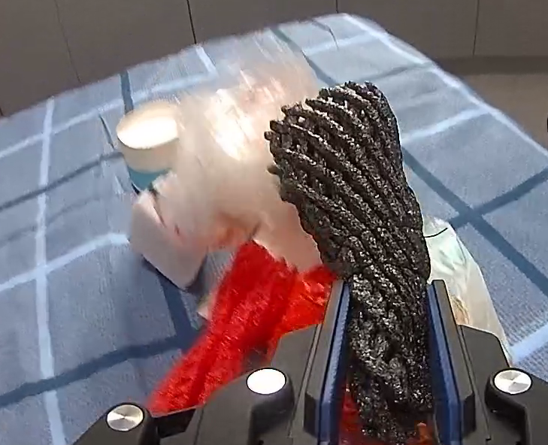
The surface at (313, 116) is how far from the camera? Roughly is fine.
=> Maybe 14cm.
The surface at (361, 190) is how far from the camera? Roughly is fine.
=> Maybe 13cm.
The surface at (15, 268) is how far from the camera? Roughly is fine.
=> Maybe 34cm.
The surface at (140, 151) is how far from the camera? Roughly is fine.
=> Maybe 28cm.
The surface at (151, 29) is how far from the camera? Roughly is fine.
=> Maybe 126cm.
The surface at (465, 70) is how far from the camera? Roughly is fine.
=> Maybe 131cm.
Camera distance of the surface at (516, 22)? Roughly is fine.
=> Maybe 118cm.
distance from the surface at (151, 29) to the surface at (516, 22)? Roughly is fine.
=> That's roughly 111cm.
